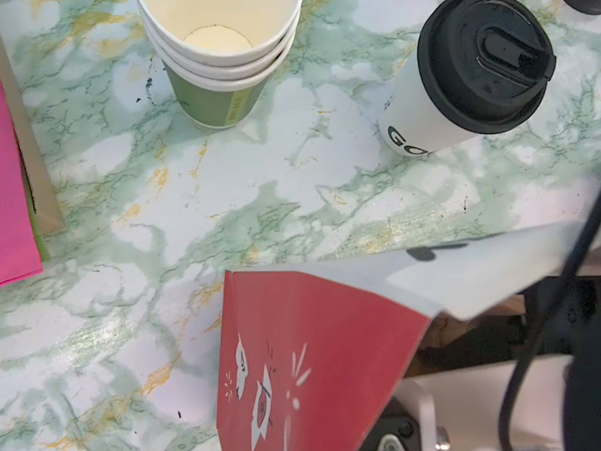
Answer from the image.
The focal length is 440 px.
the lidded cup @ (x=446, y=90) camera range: 281mm.
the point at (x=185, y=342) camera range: 329mm.
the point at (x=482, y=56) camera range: 276mm.
